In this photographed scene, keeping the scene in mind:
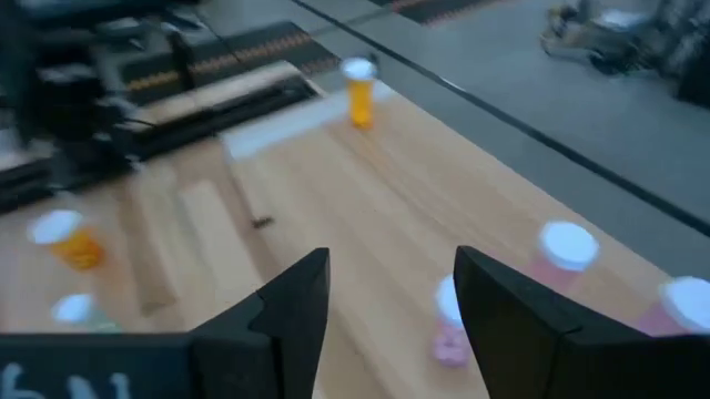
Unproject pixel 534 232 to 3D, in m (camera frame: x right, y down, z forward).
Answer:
(0.130, 0.023, 0.269)

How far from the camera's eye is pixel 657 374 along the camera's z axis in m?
0.041

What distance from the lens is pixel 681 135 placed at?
6.084 ft

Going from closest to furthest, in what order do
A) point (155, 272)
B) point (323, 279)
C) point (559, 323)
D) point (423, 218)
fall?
point (559, 323) < point (323, 279) < point (423, 218) < point (155, 272)

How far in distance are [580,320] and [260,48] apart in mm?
3084

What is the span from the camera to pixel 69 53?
30.5 cm

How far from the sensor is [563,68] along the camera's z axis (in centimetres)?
239.3

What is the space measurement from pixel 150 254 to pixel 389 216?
1.121ft

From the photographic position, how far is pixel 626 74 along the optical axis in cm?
227.3

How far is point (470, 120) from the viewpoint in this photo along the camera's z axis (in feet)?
6.707

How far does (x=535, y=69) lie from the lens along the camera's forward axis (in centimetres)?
240.2

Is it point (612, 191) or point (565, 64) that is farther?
point (565, 64)

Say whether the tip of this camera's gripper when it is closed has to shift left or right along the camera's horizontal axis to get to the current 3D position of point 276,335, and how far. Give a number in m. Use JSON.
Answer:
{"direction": "left", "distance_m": 0.025}

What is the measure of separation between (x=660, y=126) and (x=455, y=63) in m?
1.250

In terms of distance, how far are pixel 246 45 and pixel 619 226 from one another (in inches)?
106.89

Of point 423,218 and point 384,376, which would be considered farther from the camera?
point 423,218

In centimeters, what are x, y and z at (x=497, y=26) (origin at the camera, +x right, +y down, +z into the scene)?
(111.5, -142.8, 291.1)

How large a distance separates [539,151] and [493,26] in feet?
5.261

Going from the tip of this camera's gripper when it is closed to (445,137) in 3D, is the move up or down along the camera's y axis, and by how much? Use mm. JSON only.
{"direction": "up", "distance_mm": 81}

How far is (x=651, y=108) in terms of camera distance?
80.11 inches

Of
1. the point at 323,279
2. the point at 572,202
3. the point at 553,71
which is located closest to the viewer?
the point at 323,279

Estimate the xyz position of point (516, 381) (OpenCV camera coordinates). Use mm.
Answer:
(31, 36, 71)

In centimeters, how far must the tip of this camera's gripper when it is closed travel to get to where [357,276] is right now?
14.6

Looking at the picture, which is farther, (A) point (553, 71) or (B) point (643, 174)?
(A) point (553, 71)

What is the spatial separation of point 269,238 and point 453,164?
0.258 m

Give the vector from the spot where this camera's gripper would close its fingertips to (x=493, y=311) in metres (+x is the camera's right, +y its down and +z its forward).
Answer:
(0.019, 0.006, -0.029)

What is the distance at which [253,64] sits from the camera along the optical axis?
2586mm
